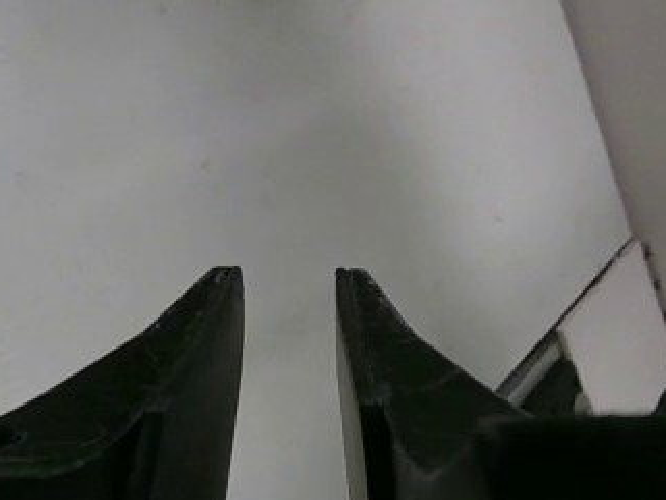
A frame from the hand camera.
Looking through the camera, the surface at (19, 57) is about 26.1 centimetres away.
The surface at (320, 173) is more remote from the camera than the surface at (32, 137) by 11.6 centimetres.
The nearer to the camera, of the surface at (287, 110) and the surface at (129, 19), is the surface at (129, 19).
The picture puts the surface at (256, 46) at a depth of 35.4 centimetres.
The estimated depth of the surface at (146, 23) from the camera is 30.6 centimetres.
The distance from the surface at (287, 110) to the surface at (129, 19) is 8.8 centimetres.
